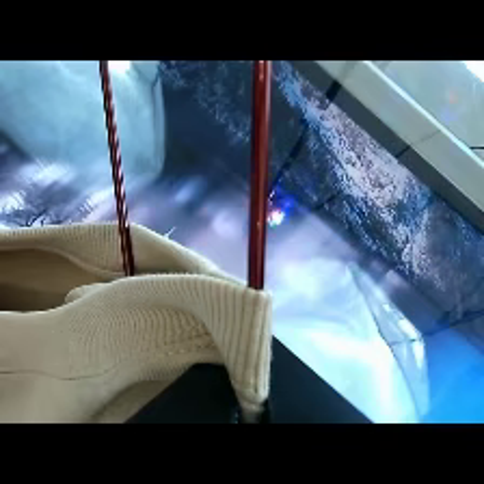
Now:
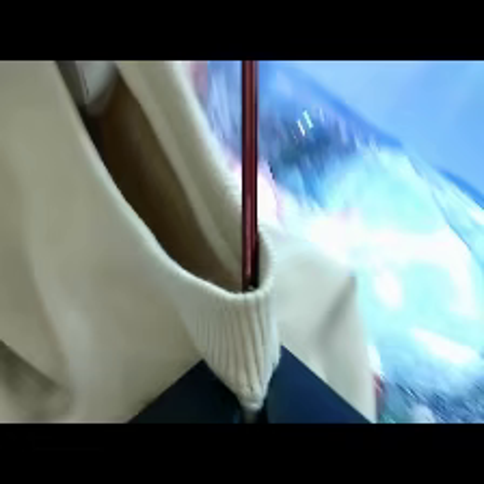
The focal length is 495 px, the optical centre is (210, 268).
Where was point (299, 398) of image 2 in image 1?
on the gripper
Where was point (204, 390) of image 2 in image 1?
on the gripper
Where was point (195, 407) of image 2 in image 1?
on the gripper
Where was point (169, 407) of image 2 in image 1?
on the gripper
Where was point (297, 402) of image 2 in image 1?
on the gripper
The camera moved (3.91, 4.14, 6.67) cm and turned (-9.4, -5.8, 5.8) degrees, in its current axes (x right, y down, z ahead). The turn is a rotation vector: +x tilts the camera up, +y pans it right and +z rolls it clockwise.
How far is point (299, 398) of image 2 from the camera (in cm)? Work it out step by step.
Match in image 1: it moves with the camera, so can't triangulate
Depth by eye ≈ 11.3 cm
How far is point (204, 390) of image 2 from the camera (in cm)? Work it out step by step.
Match in image 1: it moves with the camera, so can't triangulate
Depth by eye ≈ 11.7 cm
